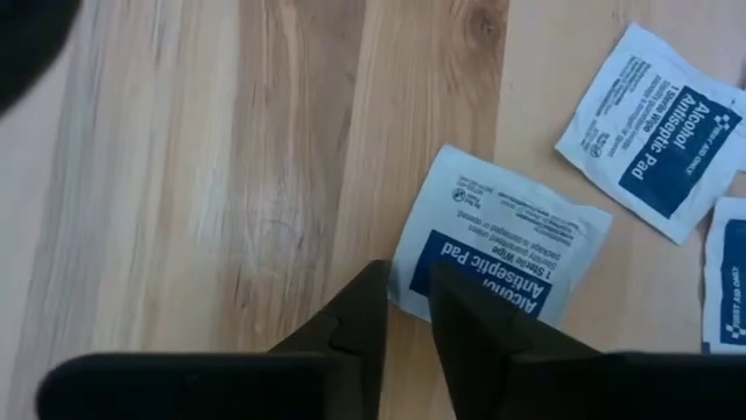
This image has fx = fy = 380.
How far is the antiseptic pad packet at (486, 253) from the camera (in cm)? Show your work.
Real size ≈ 4.7 cm
Opposite edges: (406, 219), (573, 290)
Apparent size = sqrt((573 - 406)^2 + (290 - 219)^2) = 181 px
Distance from the camera = focal length * real size / apparent size = 380 * 4.7 / 181 = 9.9 cm
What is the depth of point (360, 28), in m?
0.10
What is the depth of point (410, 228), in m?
0.10
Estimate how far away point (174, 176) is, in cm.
10.0
